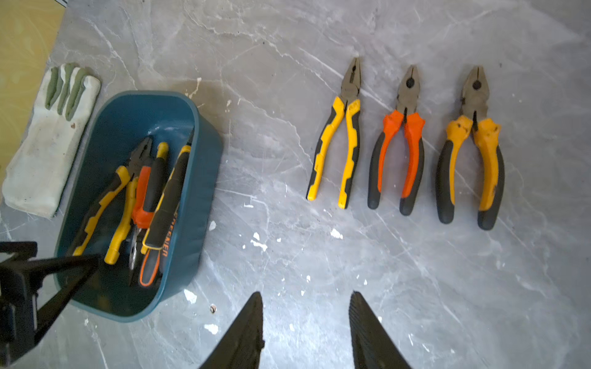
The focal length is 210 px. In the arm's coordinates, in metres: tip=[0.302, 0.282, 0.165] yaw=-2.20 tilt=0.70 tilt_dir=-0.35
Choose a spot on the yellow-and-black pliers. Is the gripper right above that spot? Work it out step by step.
Yellow-and-black pliers: at (347, 104)
Where the gripper would land: (332, 260)
Gap right in the image ≈ 0.024 m
Gap up in the image ≈ 0.174 m
Image right, in the arm's axes = (cos(yaw), sin(yaw)) = (cos(-2.20), sin(-2.20)) = (-0.589, -0.808)
Image up, in the arm's axes = (-sin(yaw), cos(yaw)) = (0.808, -0.589)
Move = gap right · image right + gap up · image up = 0.024 · (-0.589, -0.808) + 0.174 · (0.808, -0.589) = (0.126, -0.122) m
New position = tip + move = (0.302, 0.282) + (0.126, -0.122) = (0.428, 0.160) m
Distance to move = √(0.126² + (-0.122)²) = 0.175 m
Lined up (within 0.02 m)? 0.175 ≥ 0.02, so no
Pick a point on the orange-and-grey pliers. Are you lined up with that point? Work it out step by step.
Orange-and-grey pliers: at (405, 113)
Where the gripper would land: (332, 260)
Gap right in the image ≈ 0.089 m
Gap up in the image ≈ 0.159 m
Image right, in the arm's axes = (cos(yaw), sin(yaw)) = (cos(-2.20), sin(-2.20)) = (-0.589, -0.808)
Image up, in the arm's axes = (-sin(yaw), cos(yaw)) = (0.808, -0.589)
Move = gap right · image right + gap up · image up = 0.089 · (-0.589, -0.808) + 0.159 · (0.808, -0.589) = (0.076, -0.166) m
New position = tip + move = (0.302, 0.282) + (0.076, -0.166) = (0.378, 0.116) m
Distance to move = √(0.076² + (-0.166)²) = 0.183 m
Lined up (within 0.02 m)? 0.183 ≥ 0.02, so no
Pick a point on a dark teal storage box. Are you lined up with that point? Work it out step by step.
Dark teal storage box: at (136, 114)
Where the gripper would land: (332, 260)
Gap right in the image ≈ -0.265 m
Gap up in the image ≈ 0.178 m
Image right, in the arm's axes = (cos(yaw), sin(yaw)) = (cos(-2.20), sin(-2.20)) = (-0.589, -0.808)
Image up, in the arm's axes = (-sin(yaw), cos(yaw)) = (0.808, -0.589)
Move = gap right · image right + gap up · image up = -0.265 · (-0.589, -0.808) + 0.178 · (0.808, -0.589) = (0.300, 0.109) m
New position = tip + move = (0.302, 0.282) + (0.300, 0.109) = (0.602, 0.391) m
Distance to move = √(0.300² + 0.109²) = 0.319 m
Lined up (within 0.02 m)? 0.319 ≥ 0.02, so no
